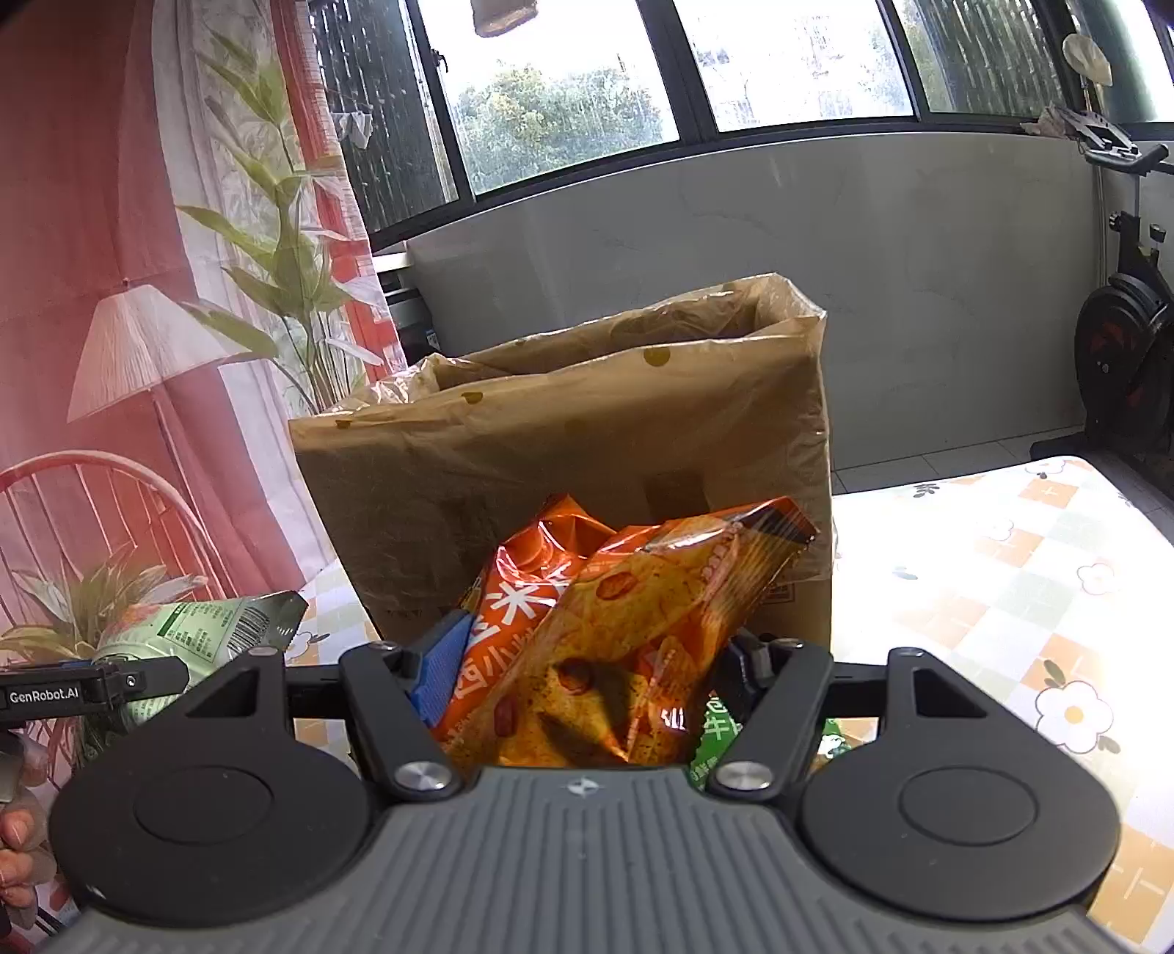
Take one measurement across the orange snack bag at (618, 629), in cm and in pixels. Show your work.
True size ≈ 3.7 cm
Opposite edges: (567, 589), (705, 697)
Size in the image = √((705 - 567)² + (697 - 589)²) = 175 px
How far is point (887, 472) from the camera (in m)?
1.460
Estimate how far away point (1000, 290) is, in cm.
121.1
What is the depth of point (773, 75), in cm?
122.0
